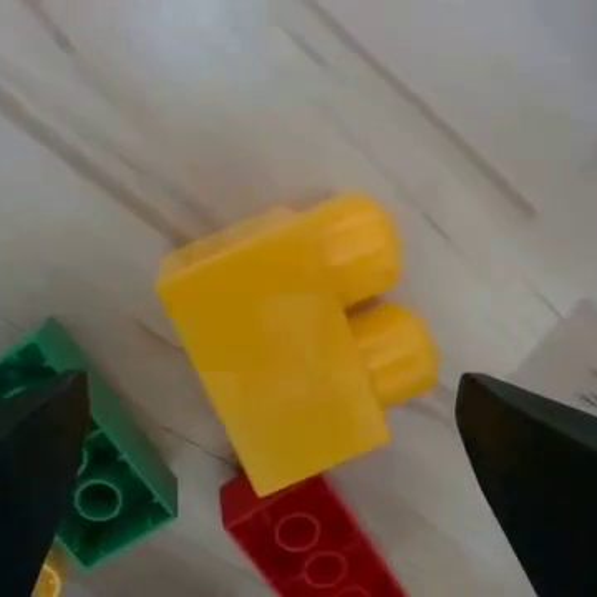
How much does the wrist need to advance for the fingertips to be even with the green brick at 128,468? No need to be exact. Something like 0.03 m.
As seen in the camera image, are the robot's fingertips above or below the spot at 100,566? The robot's fingertips appear above the spot at 100,566 in the camera image.
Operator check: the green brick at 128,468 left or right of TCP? Easy: left.
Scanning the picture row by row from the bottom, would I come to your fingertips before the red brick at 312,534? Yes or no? No.
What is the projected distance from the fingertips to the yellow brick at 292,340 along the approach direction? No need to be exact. Something like 0.02 m.
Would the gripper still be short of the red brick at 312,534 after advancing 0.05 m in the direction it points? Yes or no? No.
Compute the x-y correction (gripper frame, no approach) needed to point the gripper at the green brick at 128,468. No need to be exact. Move the gripper 0.04 m left and 0.04 m down.
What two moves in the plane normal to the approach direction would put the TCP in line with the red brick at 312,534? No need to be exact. That's 0.01 m right and 0.06 m down.
